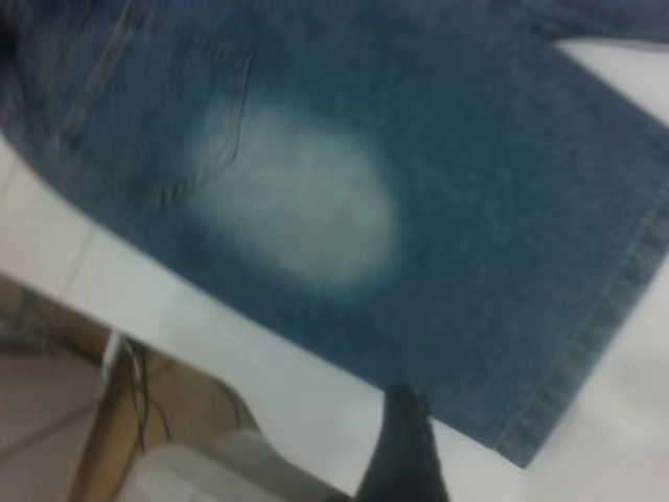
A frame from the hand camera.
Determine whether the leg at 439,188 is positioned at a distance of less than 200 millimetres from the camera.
nope

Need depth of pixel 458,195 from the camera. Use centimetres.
The depth is 39.6 centimetres.

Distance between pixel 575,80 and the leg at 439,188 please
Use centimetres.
The distance is about 10.5 centimetres.

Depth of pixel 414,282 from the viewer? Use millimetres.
It's 397 millimetres away.

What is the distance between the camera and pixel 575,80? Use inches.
About 15.5 inches.

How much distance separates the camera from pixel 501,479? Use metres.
Its depth is about 0.387 metres.

